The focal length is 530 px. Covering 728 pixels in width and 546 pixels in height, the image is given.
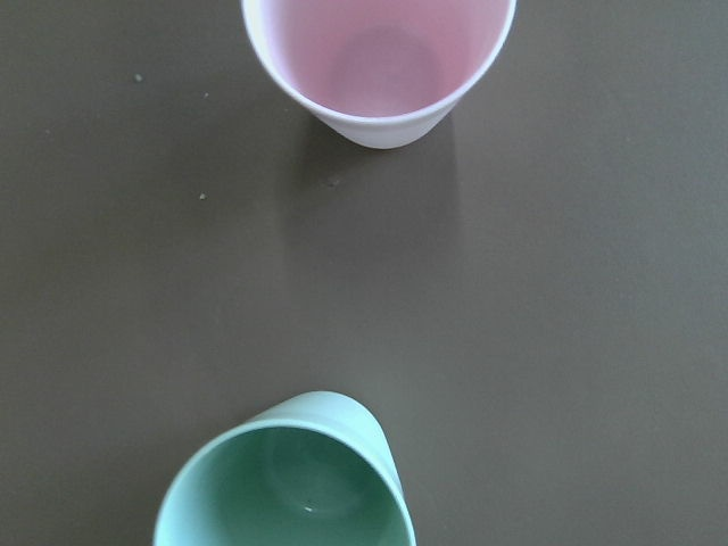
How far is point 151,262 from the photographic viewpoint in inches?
9.26

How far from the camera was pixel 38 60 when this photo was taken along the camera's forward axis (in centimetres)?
23.8

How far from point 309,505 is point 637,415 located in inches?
5.73

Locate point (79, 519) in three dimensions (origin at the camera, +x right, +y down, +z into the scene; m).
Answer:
(-0.130, 0.113, 0.238)

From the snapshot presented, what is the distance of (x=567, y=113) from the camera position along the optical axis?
22.3 centimetres

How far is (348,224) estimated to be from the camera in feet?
0.754

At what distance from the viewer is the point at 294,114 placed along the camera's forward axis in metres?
0.231

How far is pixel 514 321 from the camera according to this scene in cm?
22.6

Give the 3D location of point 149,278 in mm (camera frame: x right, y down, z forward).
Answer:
(-97, 3, 235)

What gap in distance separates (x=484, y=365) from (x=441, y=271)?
4.5 centimetres

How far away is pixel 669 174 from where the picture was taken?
221 mm

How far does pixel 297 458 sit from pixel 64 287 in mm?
131

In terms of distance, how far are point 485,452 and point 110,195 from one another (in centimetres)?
20.1

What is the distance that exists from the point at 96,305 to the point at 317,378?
10.6cm

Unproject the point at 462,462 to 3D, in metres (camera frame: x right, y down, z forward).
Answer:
(0.042, 0.083, 0.227)

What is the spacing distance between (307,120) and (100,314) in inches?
5.02

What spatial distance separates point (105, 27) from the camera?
23.6cm

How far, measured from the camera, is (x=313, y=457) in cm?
23.0
